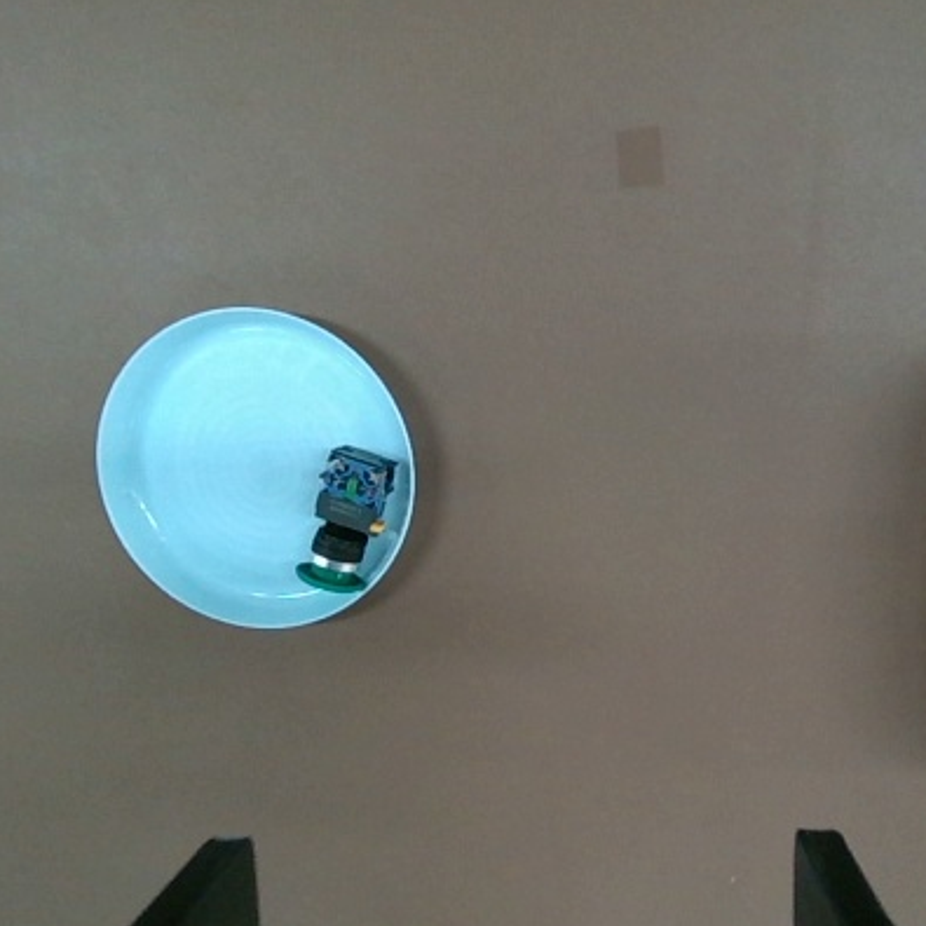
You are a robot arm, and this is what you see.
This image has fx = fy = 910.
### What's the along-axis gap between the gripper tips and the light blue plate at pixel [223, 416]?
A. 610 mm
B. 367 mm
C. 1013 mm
B

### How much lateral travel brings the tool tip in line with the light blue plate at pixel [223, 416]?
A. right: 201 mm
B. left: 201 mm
B

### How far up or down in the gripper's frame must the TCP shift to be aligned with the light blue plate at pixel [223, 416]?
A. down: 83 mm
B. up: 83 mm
B

